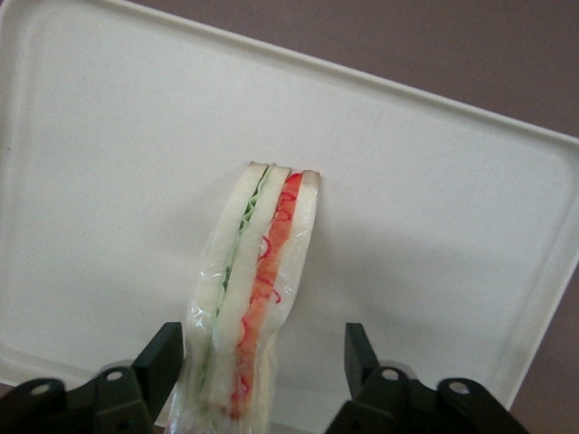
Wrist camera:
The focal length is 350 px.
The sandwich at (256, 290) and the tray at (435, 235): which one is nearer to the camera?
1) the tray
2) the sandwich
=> 2) the sandwich
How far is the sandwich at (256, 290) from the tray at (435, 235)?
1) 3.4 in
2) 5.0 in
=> 2) 5.0 in
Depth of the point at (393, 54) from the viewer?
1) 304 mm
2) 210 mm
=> 2) 210 mm
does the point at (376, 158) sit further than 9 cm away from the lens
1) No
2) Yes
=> 2) Yes
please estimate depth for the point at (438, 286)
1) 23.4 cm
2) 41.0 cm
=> 1) 23.4 cm
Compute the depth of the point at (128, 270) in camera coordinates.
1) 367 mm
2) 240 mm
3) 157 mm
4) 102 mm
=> 2) 240 mm
